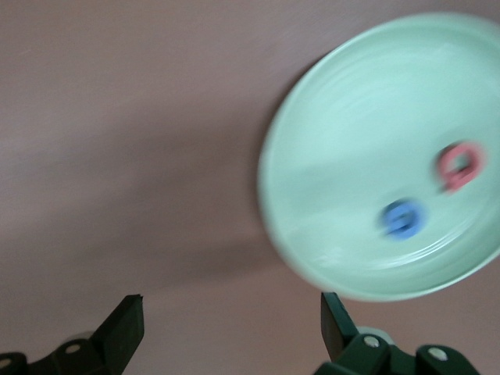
(1) If the hand keeps moving straight where it points, how far until the fingertips are level with the mint green plate at (x=358, y=136) in mm?
Solution: 65 millimetres
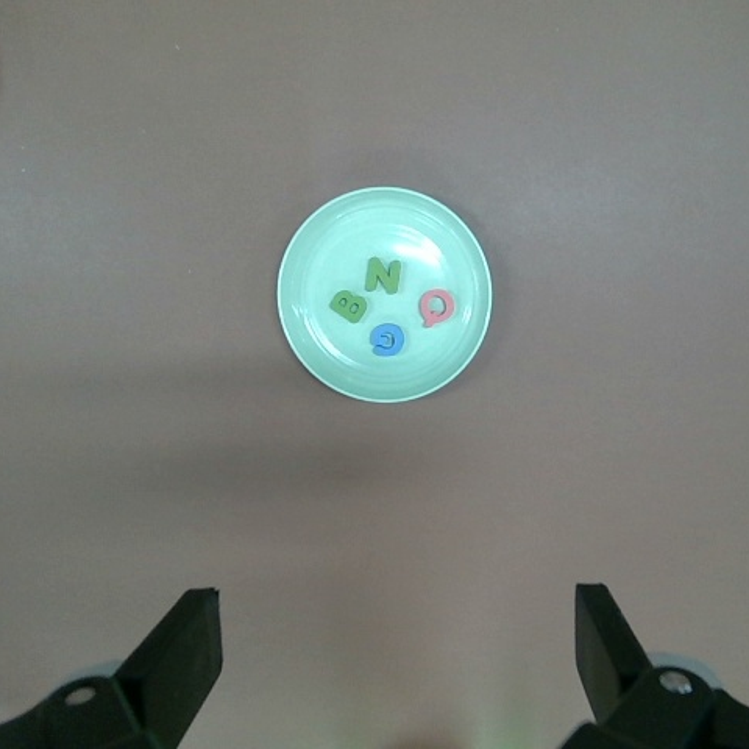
(2) If the hand keeps moving straight where it points, how far until the fingertips are level with the mint green plate at (x=383, y=276) in mm?
Solution: 427 millimetres
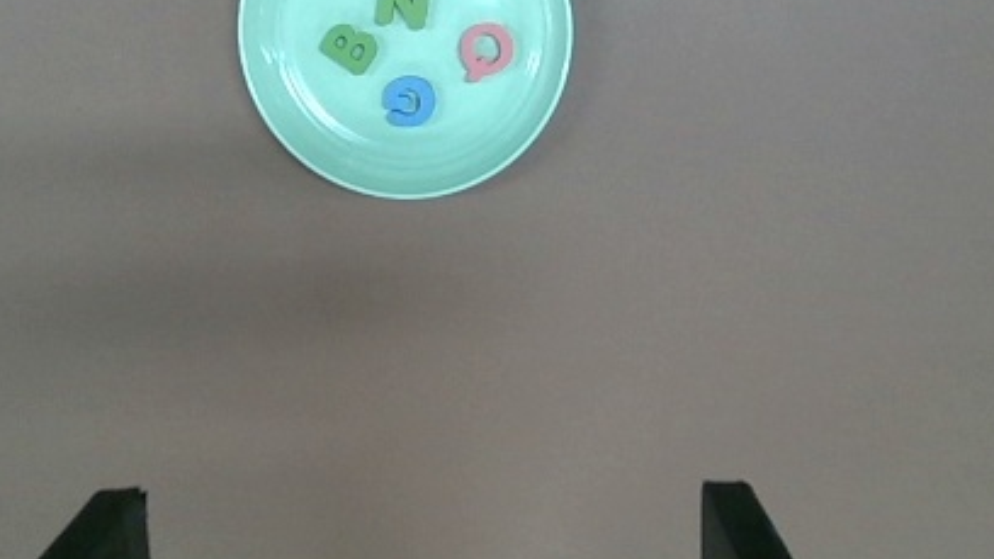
(3) If the hand keeps moving straight where it points, how far until the fingertips are level with the mint green plate at (x=402, y=8) in mm?
Solution: 428 millimetres
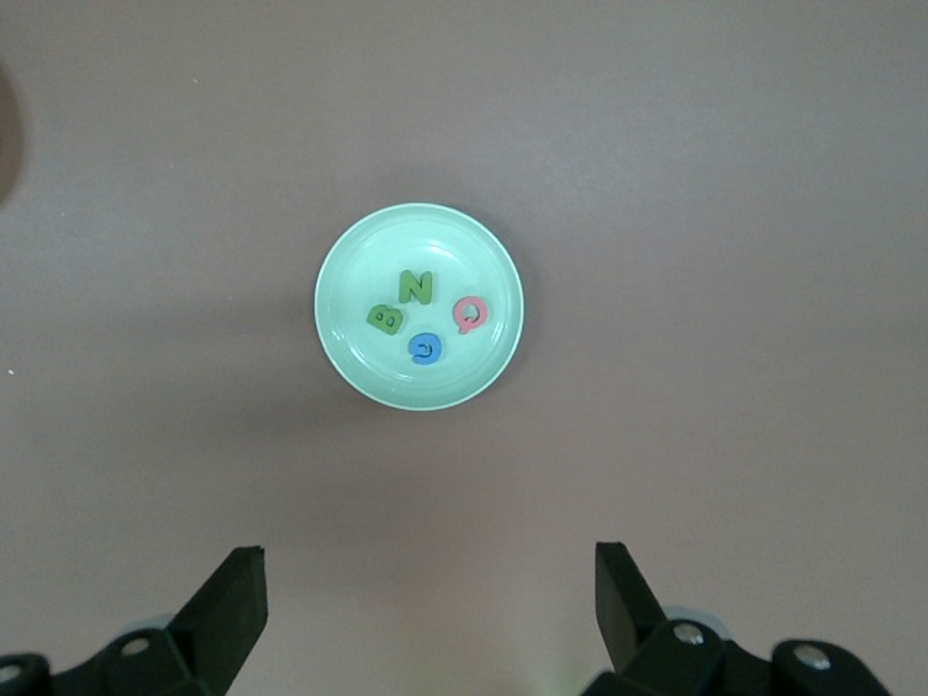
(4) If the hand keeps moving straight where it points, how far until the fingertips are level with the mint green plate at (x=379, y=348) in mm?
Solution: 400 millimetres
